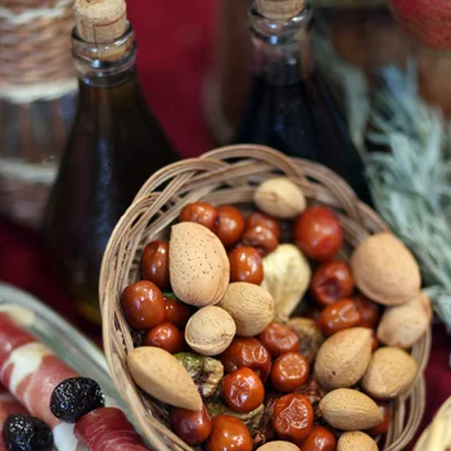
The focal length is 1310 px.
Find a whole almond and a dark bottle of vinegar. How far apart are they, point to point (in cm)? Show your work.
Whole almond: pixel (197, 265), depth ≈ 58.0 cm
Dark bottle of vinegar: pixel (100, 147), depth ≈ 63.6 cm
Offset across the image ≈ 7.7 cm
Depth offset = 63.6 - 58.0 = 5.6 cm
Total distance = √(offset across the image² + depth offset²) = √(7.7² + 5.6²) = 9.5 cm
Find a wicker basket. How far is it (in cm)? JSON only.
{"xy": [157, 220], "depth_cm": 61.3}
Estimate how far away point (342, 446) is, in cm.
57.8
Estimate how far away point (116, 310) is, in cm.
58.2
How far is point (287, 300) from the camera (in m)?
0.637
